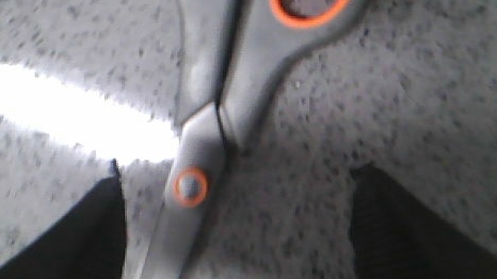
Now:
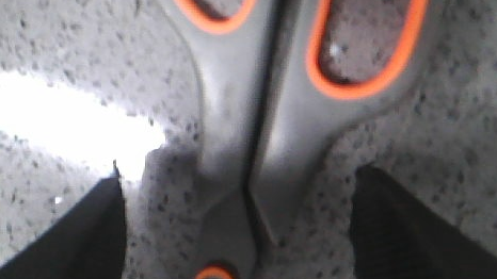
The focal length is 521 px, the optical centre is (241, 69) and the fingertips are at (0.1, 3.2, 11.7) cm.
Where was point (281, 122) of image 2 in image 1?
[248, 47]
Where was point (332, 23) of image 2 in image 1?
out of view
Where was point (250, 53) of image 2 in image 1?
out of view
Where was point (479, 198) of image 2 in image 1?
[411, 115]
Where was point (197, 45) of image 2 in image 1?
out of view
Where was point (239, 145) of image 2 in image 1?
[213, 66]
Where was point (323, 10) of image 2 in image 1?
out of view
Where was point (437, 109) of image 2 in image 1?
[378, 41]
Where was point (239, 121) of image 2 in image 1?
[213, 47]
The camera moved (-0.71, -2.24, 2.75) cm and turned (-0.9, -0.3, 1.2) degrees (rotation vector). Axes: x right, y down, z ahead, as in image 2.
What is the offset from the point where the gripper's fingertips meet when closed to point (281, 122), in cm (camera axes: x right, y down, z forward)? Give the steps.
In image 1: (248, 47)
Lens distortion: small
Without the rotation = (248, 47) rotated by (0.9, 0.3, -1.2) degrees = (250, 39)
Disparity in y = 39 - 122 = -83 px
Pixels from centre = 39 - 69 = -30 px
Depth = (focal length * move down - pixels from centre * move ahead) / disparity = (521 * (-2.24) - (-30) * 2.75) / (-83) = (-1167.04 - (-82.5)) / (-83) = -1084.54 / (-83) = 13.1 cm
Right of the camera = (x - centre x) * depth / focal length = (281 - 241) * 13.1 / 521 = 1.0 cm
Down from the camera = (y - centre y) * depth / focal length = (122 - 69) * 13.1 / 521 = 1.3 cm
From the fingertips = (right, down, depth) - fingertips = (1.0, 1.3, 13.1) - (0.1, 3.2, 11.7) = (0.9, -1.9, 1.4) cm
Between the fingers? no
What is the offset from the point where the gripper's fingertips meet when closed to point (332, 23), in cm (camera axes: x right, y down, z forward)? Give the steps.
In image 1: out of view, so can't triangulate
Depth ~ 13.6 cm
Right of the camera = (x - centre x) * depth / focal length = (332 - 241) * 13.6 / 521 = 2.4 cm
Down from the camera = (y - centre y) * depth / focal length = (23 - 69) * 13.6 / 521 = -1.2 cm
From the fingertips = (right, down, depth) - fingertips = (2.4, -1.2, 13.6) - (0.1, 3.2, 11.7) = (2.3, -4.4, 1.9) cm
Between the fingers? no
